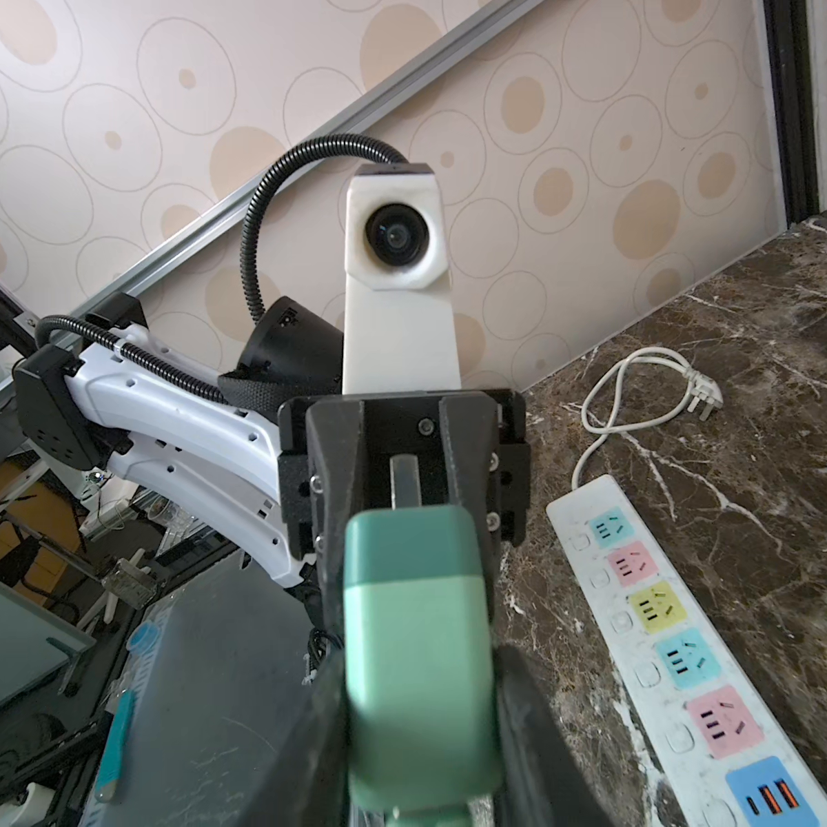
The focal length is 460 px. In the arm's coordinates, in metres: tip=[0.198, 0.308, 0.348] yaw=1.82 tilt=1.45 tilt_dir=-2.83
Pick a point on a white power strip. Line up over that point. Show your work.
White power strip: pixel (674, 646)
Where the gripper would land: (425, 675)
Gap right in the picture ≈ 0.051 m
Gap up in the picture ≈ 0.149 m
Picture right, in the arm's axes = (cos(yaw), sin(yaw)) = (cos(1.82), sin(1.82)) = (-0.247, 0.969)
Picture up, in the arm's axes = (-sin(yaw), cos(yaw)) = (-0.969, -0.247)
Move = gap right × picture right + gap up × picture up = 0.051 × (-0.247, 0.969) + 0.149 × (-0.969, -0.247) = (-0.157, 0.013) m
New position = tip + move = (0.198, 0.308) + (-0.157, 0.013) = (0.041, 0.321) m
Distance to move = √((-0.157)² + 0.013²) = 0.158 m
Lined up before moving (within 0.02 m)? 0.158 ≥ 0.02, so no
